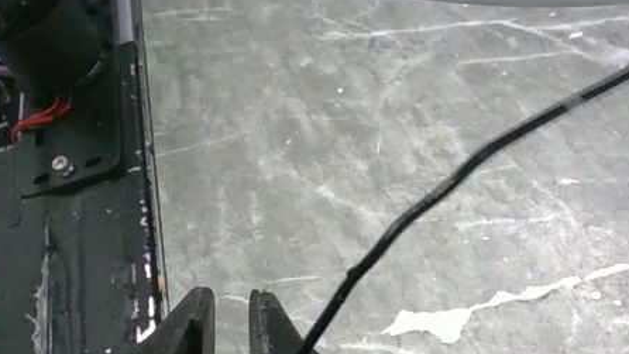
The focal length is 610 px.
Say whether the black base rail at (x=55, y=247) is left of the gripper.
Yes.
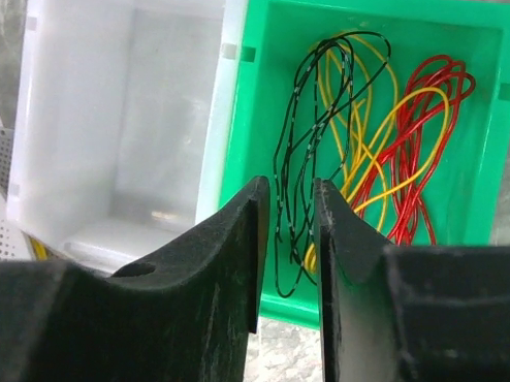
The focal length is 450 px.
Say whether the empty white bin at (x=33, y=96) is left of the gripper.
Yes.
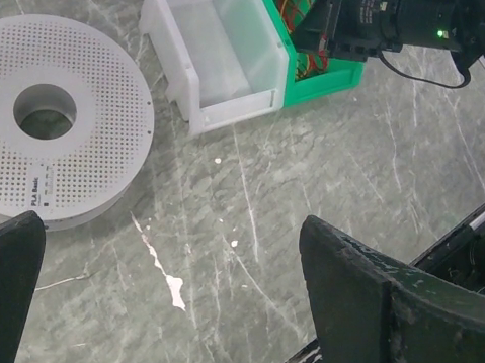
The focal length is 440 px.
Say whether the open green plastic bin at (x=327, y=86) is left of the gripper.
No.
